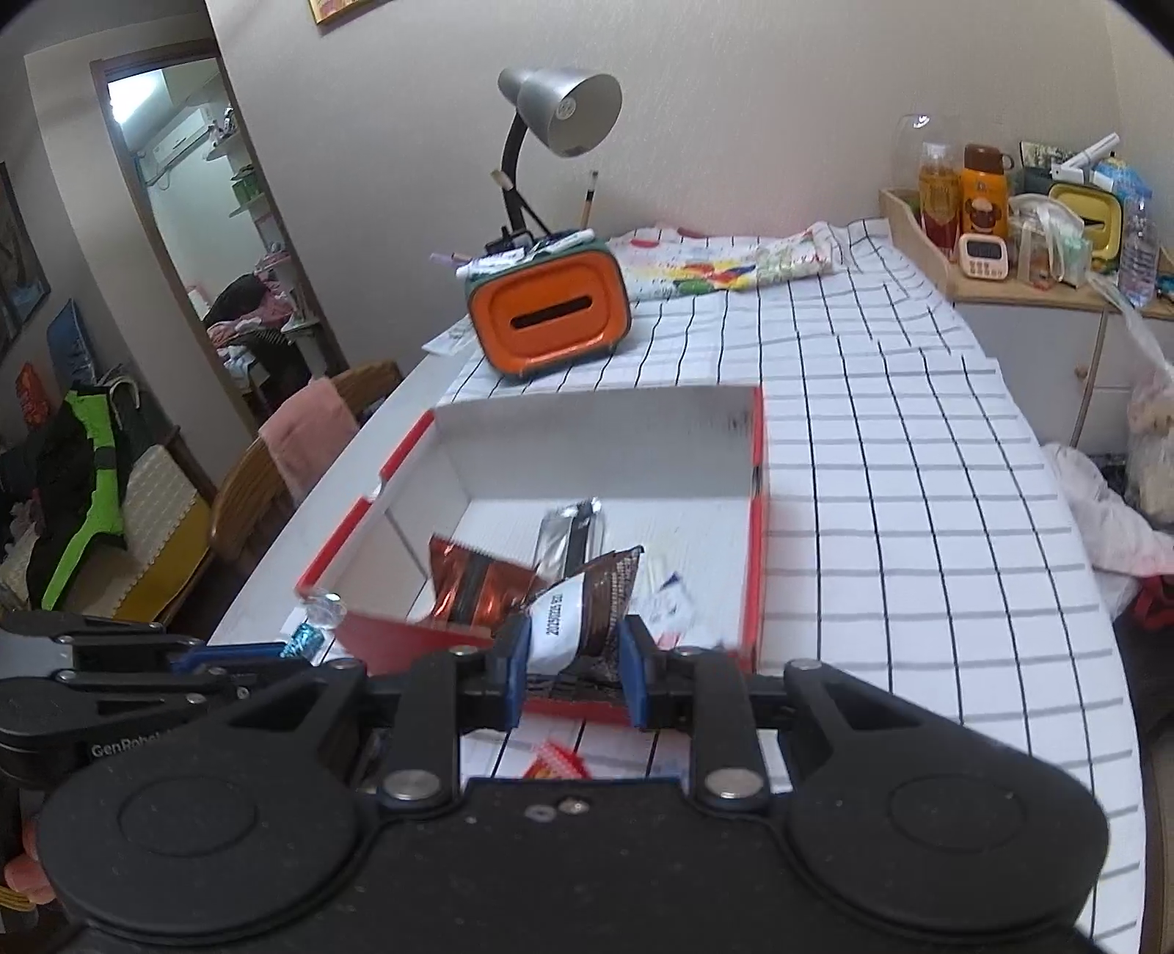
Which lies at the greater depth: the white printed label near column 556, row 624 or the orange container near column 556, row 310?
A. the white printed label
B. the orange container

B

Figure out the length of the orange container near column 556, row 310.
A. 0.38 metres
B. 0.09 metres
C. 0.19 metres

C

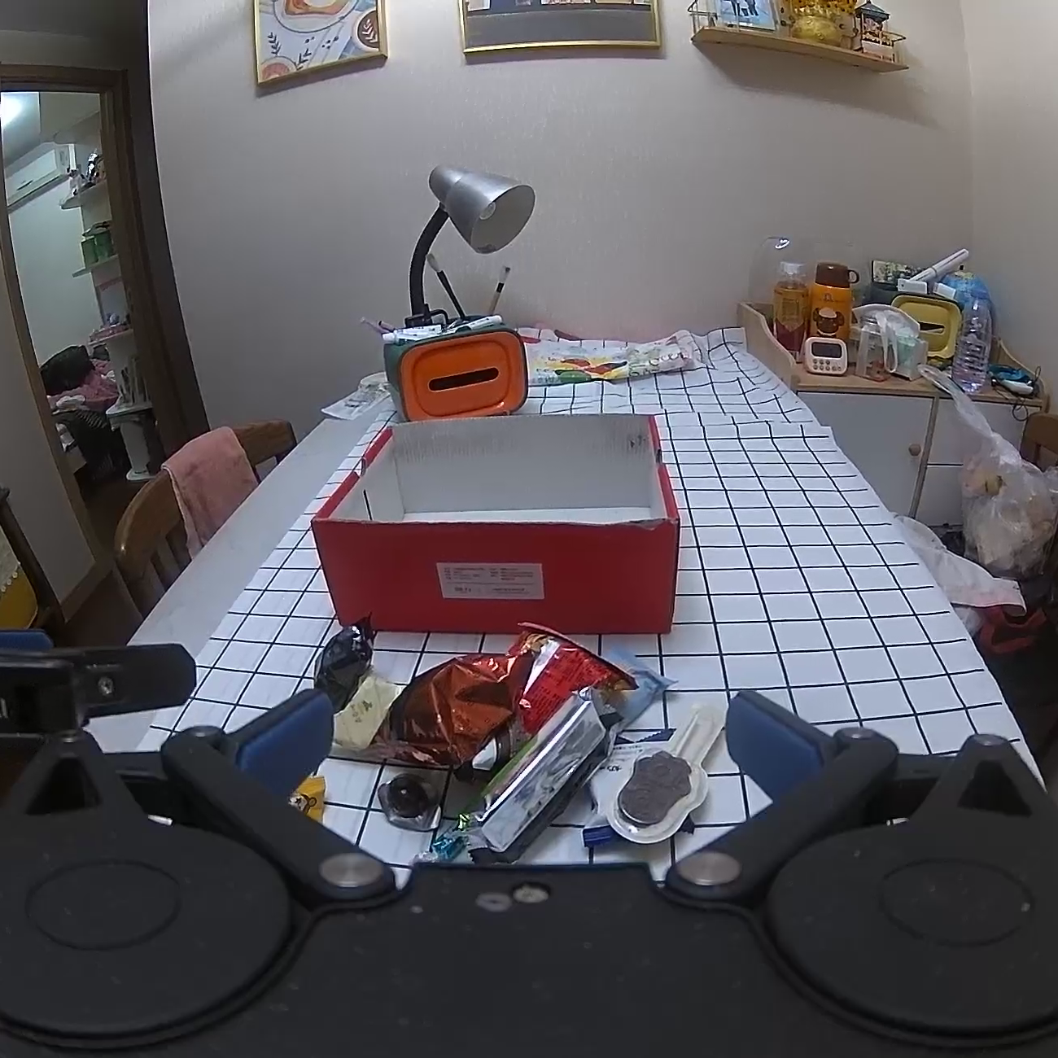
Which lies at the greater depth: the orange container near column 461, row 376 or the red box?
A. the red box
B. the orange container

B

